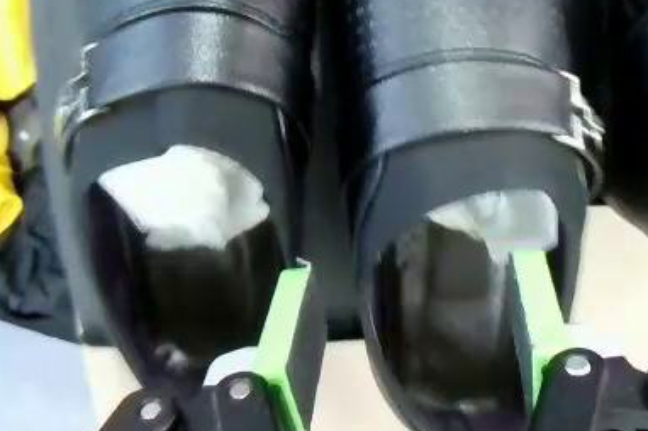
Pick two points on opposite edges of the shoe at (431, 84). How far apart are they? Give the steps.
Real size ≈ 6.4 cm
Edge pixels: (341, 93), (566, 72)
Size in pixels = √((566 - 341)² + (93 - 72)²) = 226 px
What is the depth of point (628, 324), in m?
0.367
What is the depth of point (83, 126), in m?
0.157
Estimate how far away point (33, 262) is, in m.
0.681
